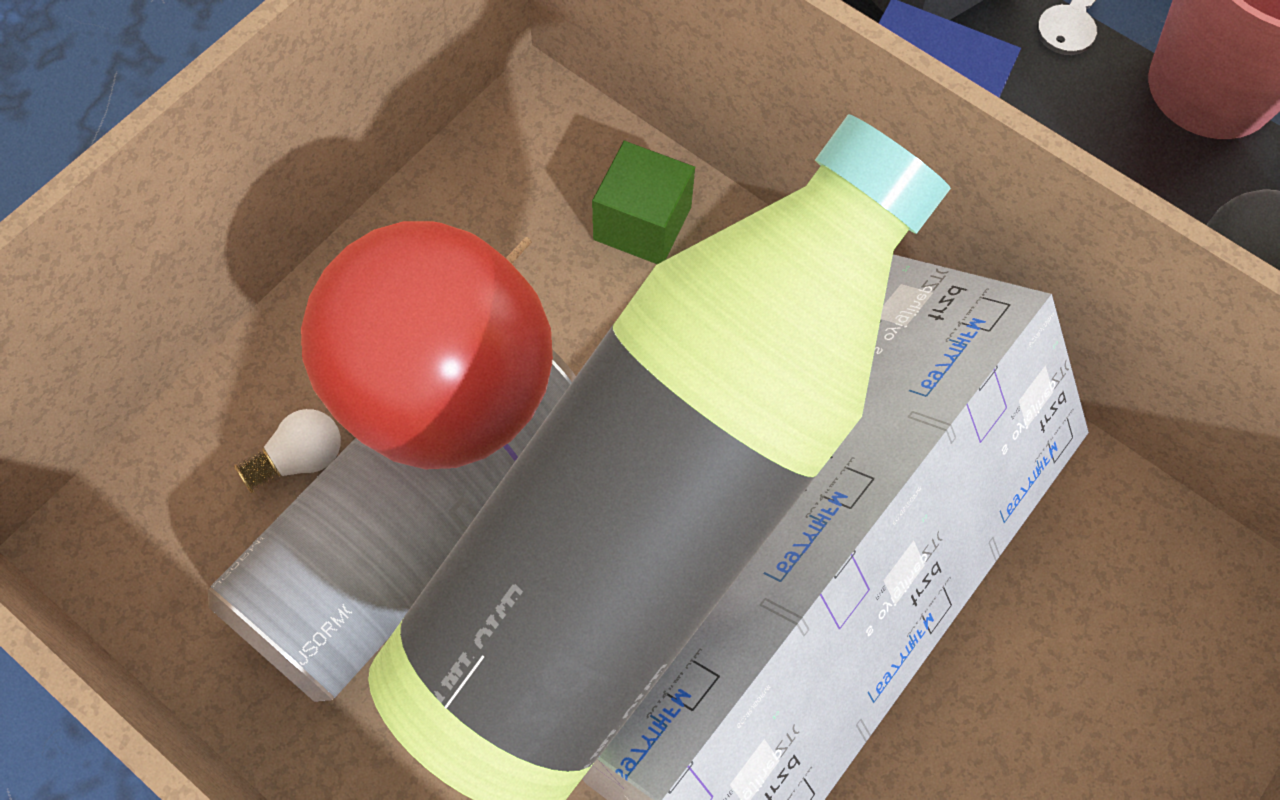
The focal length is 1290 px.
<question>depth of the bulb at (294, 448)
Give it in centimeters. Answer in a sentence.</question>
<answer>It's roughly 44.5 centimetres from the lens.</answer>
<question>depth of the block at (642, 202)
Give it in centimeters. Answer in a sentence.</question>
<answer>It's roughly 47.7 centimetres from the lens.</answer>
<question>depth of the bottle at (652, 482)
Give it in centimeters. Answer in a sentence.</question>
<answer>It's roughly 29.2 centimetres from the lens.</answer>
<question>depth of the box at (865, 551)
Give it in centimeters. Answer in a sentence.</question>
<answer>It's roughly 36.0 centimetres from the lens.</answer>
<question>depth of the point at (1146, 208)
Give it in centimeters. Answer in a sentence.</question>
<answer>It's roughly 37.6 centimetres from the lens.</answer>
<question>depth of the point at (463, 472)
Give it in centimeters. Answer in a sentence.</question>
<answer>It's roughly 41.2 centimetres from the lens.</answer>
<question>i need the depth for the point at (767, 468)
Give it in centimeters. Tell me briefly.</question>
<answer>Depth: 29.5 centimetres.</answer>
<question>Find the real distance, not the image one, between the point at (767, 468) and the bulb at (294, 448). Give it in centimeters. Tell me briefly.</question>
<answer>21.1 centimetres</answer>
